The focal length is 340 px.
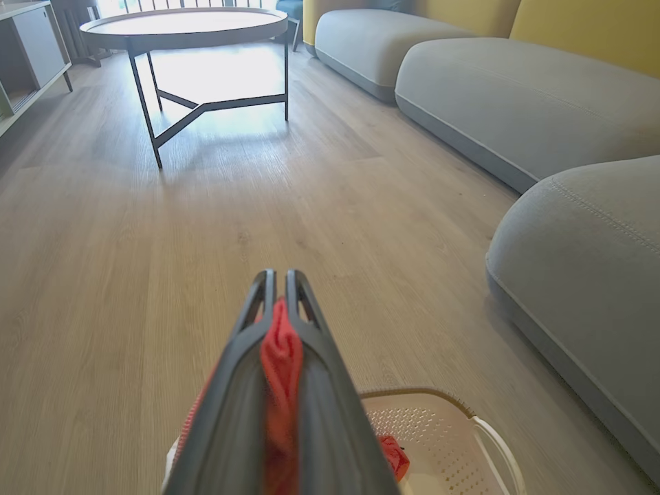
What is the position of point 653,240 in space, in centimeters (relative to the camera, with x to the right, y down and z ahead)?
(44.6, -0.9, 49.7)

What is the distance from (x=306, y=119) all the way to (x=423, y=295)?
117.8 centimetres

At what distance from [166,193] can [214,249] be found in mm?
378

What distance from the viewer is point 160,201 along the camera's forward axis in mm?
1102

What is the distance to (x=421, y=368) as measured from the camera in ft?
2.332

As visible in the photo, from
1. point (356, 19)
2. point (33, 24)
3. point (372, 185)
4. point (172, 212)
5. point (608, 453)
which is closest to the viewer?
point (608, 453)

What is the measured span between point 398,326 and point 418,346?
0.059 meters

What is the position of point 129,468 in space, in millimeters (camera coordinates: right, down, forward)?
(-335, 373, 532)

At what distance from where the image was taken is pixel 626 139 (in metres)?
0.841

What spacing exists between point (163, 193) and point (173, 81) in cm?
141.9

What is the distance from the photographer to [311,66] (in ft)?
8.141

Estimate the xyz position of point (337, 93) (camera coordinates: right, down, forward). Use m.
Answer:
(0.041, -0.916, 1.999)

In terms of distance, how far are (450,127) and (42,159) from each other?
1.717m

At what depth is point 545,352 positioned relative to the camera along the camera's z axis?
2.235 ft

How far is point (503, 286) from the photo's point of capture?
72.6 centimetres

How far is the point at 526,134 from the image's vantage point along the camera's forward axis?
42.40 inches

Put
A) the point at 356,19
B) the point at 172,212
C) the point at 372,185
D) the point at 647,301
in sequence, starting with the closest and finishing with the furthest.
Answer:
1. the point at 647,301
2. the point at 172,212
3. the point at 372,185
4. the point at 356,19

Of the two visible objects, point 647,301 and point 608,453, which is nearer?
point 647,301

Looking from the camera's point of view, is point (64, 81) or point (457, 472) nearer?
point (457, 472)

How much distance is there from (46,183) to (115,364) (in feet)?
3.099

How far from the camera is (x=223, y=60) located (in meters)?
2.556

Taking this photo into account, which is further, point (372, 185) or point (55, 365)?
point (372, 185)

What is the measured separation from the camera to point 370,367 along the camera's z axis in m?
0.704
